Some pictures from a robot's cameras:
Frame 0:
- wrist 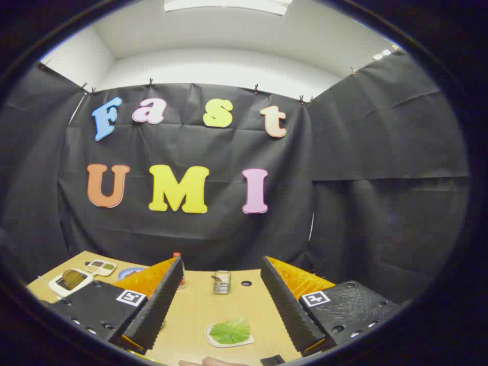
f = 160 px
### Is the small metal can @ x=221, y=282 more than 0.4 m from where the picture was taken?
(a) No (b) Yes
(b)

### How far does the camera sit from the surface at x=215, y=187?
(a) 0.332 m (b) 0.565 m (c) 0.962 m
(c)

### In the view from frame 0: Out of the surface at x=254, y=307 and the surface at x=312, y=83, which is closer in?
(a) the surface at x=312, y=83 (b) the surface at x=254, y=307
(b)

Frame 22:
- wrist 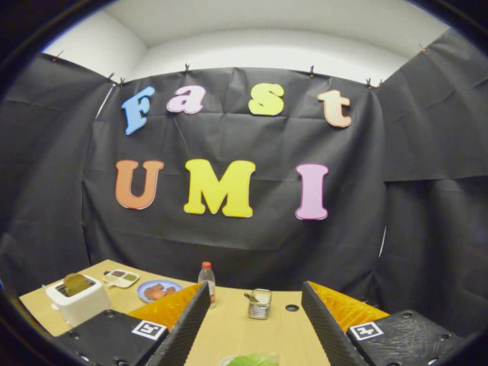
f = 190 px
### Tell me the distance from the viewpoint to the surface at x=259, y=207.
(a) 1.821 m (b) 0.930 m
(b)

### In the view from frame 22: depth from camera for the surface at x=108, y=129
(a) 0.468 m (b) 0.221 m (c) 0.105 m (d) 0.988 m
(d)

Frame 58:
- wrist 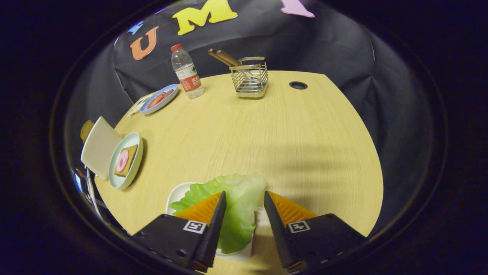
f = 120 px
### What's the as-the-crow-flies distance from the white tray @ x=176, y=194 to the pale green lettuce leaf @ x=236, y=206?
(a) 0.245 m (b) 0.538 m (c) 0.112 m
(c)

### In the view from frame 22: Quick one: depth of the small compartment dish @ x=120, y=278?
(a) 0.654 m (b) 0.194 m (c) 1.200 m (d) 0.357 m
(a)

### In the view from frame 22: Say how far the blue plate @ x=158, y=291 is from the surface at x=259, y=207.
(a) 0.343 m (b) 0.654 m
(b)

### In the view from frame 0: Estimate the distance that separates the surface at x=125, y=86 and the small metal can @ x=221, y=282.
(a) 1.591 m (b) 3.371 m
(a)

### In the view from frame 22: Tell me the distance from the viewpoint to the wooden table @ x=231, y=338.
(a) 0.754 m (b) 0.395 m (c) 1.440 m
(b)

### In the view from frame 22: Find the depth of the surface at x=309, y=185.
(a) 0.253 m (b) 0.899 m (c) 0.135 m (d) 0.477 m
(b)

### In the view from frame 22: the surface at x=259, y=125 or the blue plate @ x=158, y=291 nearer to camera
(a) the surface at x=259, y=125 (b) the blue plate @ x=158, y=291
(b)

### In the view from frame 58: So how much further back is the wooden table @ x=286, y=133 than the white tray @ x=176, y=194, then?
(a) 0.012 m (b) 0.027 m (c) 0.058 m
(c)

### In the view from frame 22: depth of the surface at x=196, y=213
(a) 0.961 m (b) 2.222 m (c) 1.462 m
(a)

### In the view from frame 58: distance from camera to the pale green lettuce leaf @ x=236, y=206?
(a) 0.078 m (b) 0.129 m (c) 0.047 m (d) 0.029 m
(b)

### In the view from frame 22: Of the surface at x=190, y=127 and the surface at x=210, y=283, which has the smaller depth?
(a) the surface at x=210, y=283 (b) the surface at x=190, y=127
(a)

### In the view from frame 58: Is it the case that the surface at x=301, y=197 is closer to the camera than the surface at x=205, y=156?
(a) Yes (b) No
(a)

